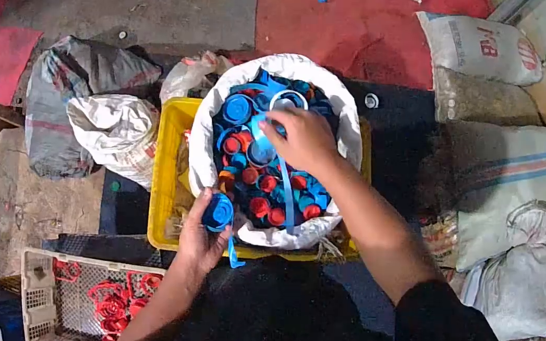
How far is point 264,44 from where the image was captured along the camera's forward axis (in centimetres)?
154.3

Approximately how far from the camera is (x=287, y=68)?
64.2cm

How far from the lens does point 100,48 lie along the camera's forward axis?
1.23 meters

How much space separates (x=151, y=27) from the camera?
1525 mm

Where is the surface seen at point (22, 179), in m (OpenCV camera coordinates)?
(-1.340, 0.098, 1.340)

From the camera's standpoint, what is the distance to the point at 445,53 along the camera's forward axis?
1419mm

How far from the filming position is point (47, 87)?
1.07 m

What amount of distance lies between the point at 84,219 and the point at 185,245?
3.820 feet

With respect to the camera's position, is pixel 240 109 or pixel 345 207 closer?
pixel 345 207

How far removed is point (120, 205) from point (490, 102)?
6.243 ft

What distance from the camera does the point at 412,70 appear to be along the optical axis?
1.53 meters

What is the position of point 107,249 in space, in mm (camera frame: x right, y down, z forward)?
(-530, 273, 919)

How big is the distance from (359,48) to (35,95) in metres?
1.61

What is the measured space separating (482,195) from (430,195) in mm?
273

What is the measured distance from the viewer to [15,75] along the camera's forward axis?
134.4 centimetres

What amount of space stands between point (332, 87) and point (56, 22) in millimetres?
1817

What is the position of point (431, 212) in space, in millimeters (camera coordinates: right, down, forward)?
(687, 197, 1263)

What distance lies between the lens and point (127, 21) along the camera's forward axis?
1.53 m

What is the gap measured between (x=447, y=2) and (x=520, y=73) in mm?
757
